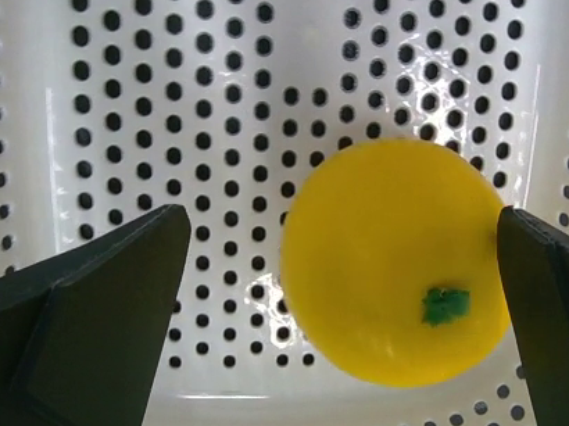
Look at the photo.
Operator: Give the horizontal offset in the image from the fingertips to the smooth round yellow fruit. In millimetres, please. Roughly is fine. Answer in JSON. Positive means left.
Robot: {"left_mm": -15}
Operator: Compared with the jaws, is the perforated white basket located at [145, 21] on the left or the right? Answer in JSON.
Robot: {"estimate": "left"}
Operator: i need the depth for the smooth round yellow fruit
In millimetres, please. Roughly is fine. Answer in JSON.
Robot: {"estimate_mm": 150}
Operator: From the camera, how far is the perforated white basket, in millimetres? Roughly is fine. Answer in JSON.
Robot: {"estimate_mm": 192}
